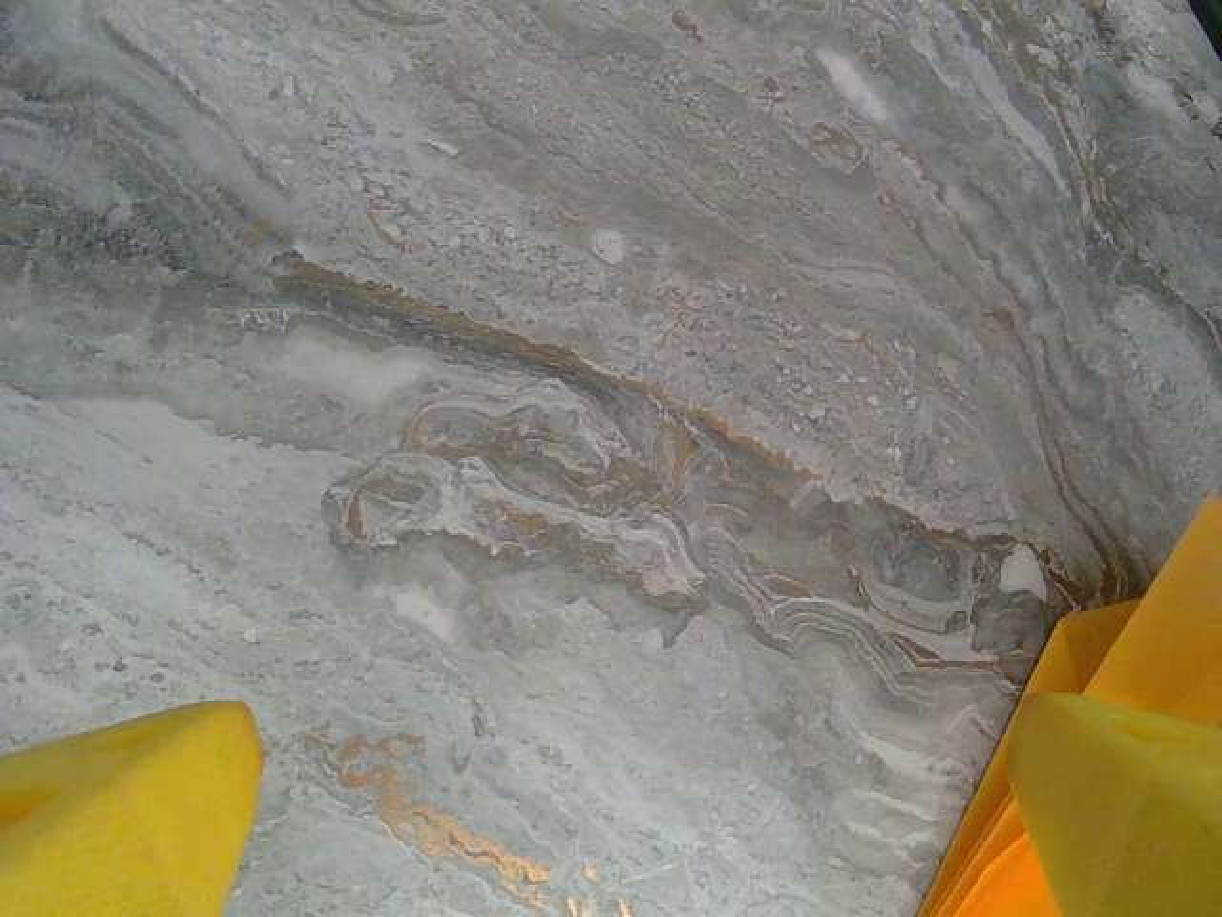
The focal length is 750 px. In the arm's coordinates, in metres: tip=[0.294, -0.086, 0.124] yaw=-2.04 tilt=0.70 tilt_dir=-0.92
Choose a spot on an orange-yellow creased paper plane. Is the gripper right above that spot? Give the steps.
Orange-yellow creased paper plane: at (1148, 654)
Spot straight below the gripper: (484, 661)
Error right in the image ≈ 0.189 m
Error up in the image ≈ -0.001 m
Image right, in the arm's axes = (cos(yaw), sin(yaw)) = (cos(-2.04), sin(-2.04)) = (-0.452, -0.892)
Image up, in the arm's axes = (-sin(yaw), cos(yaw)) = (0.892, -0.452)
Move = error right × image right + error up × image up = 0.189 × (-0.452, -0.892) + (-0.001) × (0.892, -0.452) = (-0.086, -0.168) m
Goal = tip + move = (0.294, -0.086) + (-0.086, -0.168) = (0.208, -0.254) m
Distance to move = √((-0.086)² + (-0.168)²) = 0.189 m
Lined up (within 0.02 m)? 0.189 ≥ 0.02, so no
